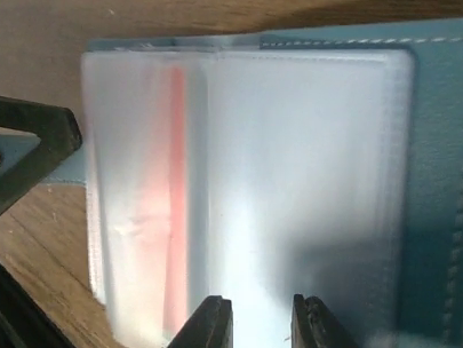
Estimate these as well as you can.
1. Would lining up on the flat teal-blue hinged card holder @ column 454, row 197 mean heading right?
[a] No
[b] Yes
b
